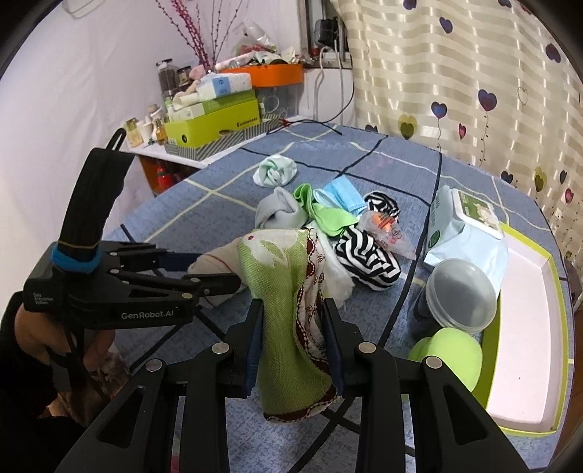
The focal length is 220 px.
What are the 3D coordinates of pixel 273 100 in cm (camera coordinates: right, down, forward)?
(-6.2, -51.5, 66.3)

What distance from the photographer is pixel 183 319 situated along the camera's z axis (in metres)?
0.13

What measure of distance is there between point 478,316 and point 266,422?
0.599 ft

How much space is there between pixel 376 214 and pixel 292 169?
18.5 centimetres

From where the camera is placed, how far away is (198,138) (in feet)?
1.69

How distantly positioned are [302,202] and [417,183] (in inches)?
10.23

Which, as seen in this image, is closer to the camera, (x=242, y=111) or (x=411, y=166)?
(x=411, y=166)

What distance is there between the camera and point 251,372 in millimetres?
77

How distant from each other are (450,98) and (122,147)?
51.54 inches

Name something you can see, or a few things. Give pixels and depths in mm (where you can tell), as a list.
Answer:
- black-and-white striped sock (364, 255): 202 mm
- lime-rimmed white tray (521, 327)
- lidded dark jar (458, 295): 138 mm
- wipes pack (462, 225): 176 mm
- blue face mask (342, 196): 282 mm
- green jar (452, 356): 104 mm

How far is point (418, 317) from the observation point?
0.577ft

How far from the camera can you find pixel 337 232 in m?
0.23

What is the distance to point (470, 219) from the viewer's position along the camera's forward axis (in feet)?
0.57

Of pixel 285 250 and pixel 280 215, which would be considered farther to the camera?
pixel 280 215

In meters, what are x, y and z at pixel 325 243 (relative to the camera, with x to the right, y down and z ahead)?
(0.036, -0.004, 0.228)

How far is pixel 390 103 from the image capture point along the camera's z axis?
1.669 ft

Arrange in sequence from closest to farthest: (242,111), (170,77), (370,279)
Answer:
(370,279)
(242,111)
(170,77)

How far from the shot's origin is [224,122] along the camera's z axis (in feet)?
1.81
